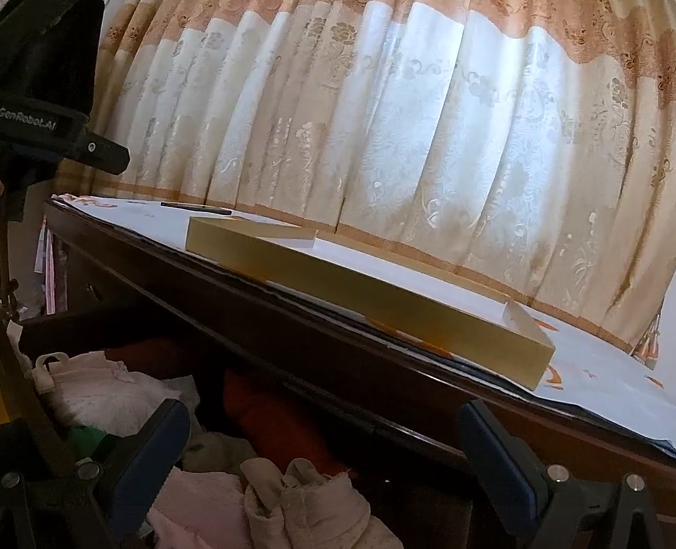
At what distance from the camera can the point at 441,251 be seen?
73.1cm

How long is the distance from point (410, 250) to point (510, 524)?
2.376 ft

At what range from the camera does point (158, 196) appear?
38.31 inches

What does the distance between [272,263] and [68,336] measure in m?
0.216

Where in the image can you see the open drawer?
(27,398)

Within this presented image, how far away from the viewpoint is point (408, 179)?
0.733m

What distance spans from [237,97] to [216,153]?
0.635 feet

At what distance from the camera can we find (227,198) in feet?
3.086

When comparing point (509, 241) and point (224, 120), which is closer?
point (509, 241)

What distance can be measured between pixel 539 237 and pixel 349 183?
0.474 metres

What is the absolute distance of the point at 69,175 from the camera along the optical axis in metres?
1.140

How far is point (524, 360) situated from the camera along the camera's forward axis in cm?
16.7

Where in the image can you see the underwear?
(323, 536)

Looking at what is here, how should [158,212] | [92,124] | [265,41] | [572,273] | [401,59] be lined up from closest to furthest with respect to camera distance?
[158,212]
[572,273]
[401,59]
[265,41]
[92,124]

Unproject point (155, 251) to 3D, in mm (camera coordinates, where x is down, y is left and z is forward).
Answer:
(-25, 169, 268)

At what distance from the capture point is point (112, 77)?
1084 mm

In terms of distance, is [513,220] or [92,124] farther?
[92,124]

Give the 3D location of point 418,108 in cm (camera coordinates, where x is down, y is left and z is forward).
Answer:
(-40.1, -19.5, 69.1)

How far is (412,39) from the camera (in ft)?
2.163
